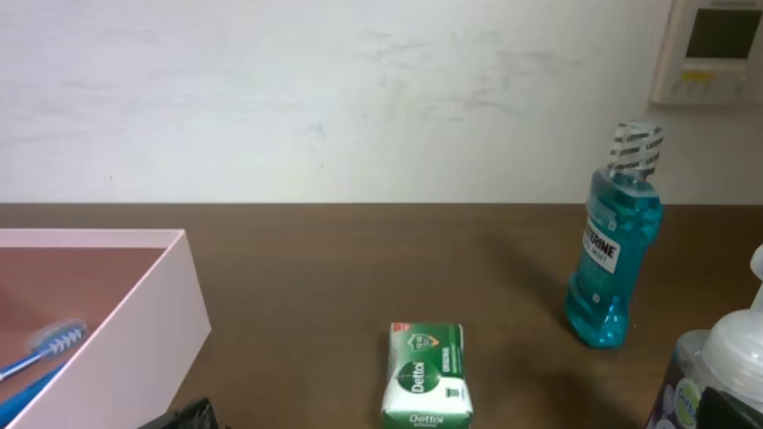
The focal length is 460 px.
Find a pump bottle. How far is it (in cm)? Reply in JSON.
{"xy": [758, 360], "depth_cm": 19.2}
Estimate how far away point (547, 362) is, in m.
0.362
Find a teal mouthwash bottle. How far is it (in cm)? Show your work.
Pixel: (624, 208)
Edges: (594, 347), (643, 122)
Size in pixels = sqrt((643 - 594)**2 + (347 - 122)**2) = 230 px
Real size ~ 17.7 cm
Distance from the camera = focal length * real size / size in pixels = 460 * 17.7 / 230 = 35.4 cm
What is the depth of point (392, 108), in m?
0.569
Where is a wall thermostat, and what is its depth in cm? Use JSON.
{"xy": [719, 29], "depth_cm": 54.6}
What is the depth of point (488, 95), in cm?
57.1
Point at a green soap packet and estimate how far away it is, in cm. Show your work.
Pixel: (425, 397)
Edges: (388, 378), (463, 378)
Size in pixels = 463 - 388 = 75 px
Real size ~ 4.9 cm
Distance from the camera = focal length * real size / size in pixels = 460 * 4.9 / 75 = 30.1 cm
